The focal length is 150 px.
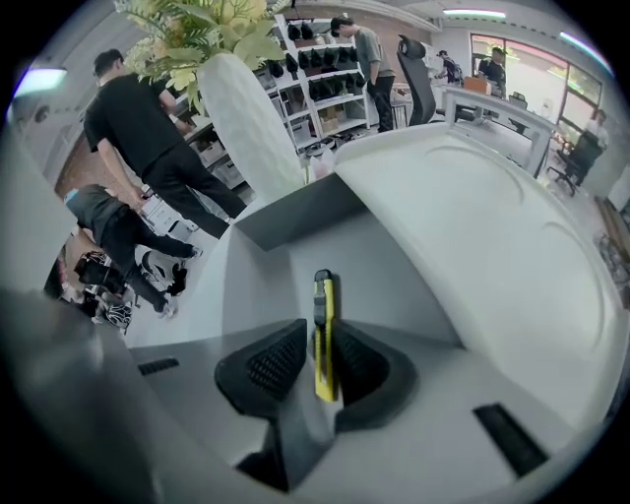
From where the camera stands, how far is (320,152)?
184.9 centimetres

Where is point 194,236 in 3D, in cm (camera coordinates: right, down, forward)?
(-167.6, -14.9, 164.0)

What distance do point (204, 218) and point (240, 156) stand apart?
39.74 inches

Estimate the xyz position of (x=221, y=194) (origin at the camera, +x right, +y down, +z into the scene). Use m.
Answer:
(-0.732, -0.403, 0.962)

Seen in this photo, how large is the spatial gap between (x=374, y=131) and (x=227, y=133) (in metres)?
2.802

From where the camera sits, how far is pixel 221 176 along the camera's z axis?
1638 mm

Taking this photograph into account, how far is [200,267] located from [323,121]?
8.319 ft

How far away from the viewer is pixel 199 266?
51.78 inches

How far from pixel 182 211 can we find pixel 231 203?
0.375 meters

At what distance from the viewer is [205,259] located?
1.342 metres

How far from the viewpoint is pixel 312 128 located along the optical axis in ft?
6.022

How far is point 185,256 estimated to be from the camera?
51.94 inches

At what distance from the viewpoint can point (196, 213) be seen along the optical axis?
2.639 ft

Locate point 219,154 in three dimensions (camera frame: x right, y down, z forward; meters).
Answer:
(-1.211, -1.136, 1.410)

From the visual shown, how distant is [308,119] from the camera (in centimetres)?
171.6

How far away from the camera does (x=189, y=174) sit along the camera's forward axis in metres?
0.719
